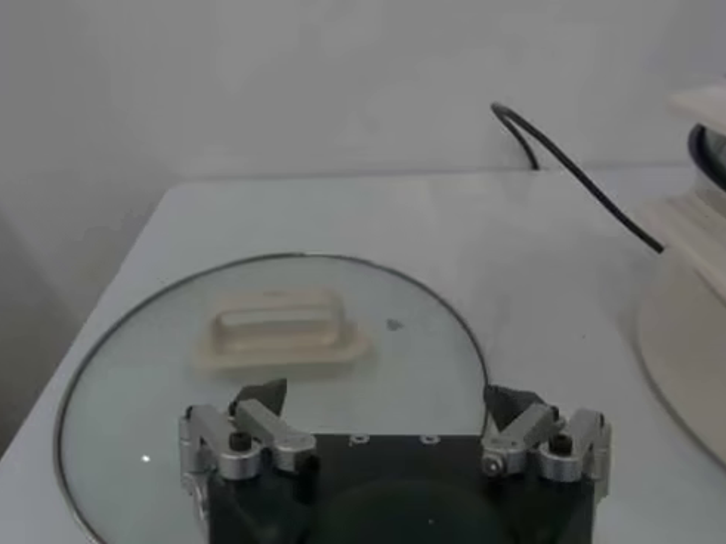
Range to the spot at (195,124)?
535 mm

Range to the spot at (99,380)?
318 mm

Depth of the spot at (564,364) minus depth of the spot at (686,116)?
122 mm

